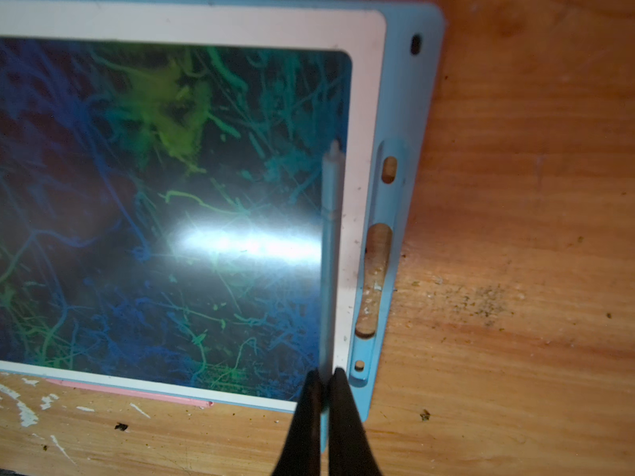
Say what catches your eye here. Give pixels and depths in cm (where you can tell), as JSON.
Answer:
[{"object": "pale blue stylus", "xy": [330, 246]}, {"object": "pink strip", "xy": [130, 392], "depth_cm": 18.5}]

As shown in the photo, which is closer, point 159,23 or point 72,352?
point 159,23

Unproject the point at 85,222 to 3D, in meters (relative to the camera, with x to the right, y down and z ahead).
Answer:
(-0.101, -0.006, 0.120)

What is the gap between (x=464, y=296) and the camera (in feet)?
0.375

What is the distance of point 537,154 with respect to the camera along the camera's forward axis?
8.6 centimetres

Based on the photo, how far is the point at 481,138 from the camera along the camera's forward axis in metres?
0.086

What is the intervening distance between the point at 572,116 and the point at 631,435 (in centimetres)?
17.2

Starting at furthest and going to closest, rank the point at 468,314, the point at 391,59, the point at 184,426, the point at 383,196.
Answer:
the point at 184,426 > the point at 468,314 > the point at 383,196 > the point at 391,59

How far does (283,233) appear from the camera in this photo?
0.356 ft

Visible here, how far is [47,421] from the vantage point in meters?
0.222

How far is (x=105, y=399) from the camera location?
195mm

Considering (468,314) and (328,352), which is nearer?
(328,352)

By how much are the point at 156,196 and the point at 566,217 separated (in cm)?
15.5

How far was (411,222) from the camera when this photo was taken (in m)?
0.103

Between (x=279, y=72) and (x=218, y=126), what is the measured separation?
27mm

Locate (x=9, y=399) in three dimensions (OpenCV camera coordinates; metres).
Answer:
(-0.234, 0.115, 0.214)

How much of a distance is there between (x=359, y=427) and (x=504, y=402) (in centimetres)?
12.1

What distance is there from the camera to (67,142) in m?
0.104
